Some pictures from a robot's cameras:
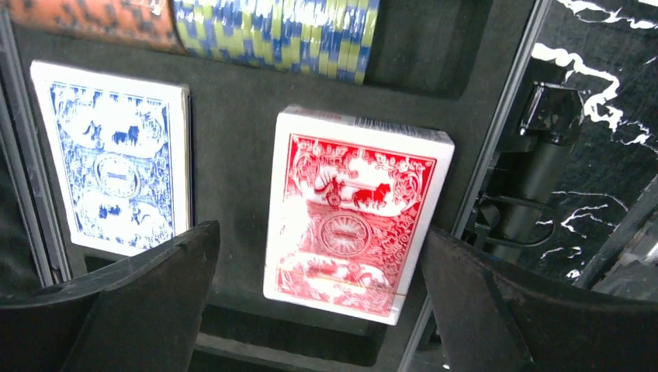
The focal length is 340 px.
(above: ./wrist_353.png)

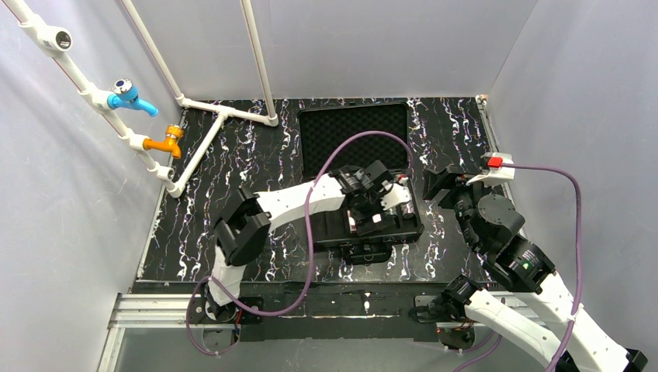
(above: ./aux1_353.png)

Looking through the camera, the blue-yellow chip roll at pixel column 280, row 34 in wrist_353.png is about 110 millimetres away.
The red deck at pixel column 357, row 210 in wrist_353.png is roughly 65 millimetres across.
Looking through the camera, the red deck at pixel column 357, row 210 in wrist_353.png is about 136 millimetres away.
